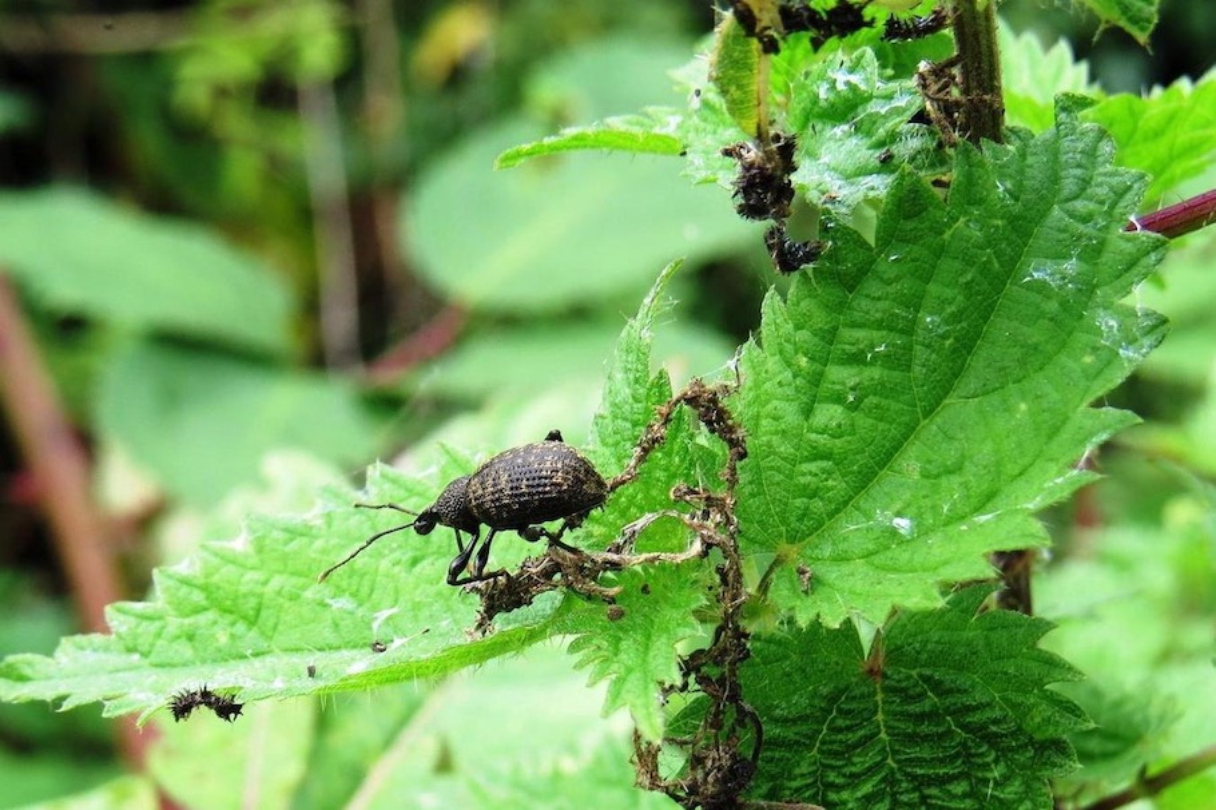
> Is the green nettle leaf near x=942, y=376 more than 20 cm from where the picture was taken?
nope
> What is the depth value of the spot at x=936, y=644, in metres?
0.111
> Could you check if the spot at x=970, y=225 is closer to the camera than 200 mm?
yep
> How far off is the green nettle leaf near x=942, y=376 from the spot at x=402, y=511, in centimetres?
4.0
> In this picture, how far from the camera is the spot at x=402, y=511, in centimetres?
12.4
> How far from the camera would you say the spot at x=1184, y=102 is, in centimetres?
12.0
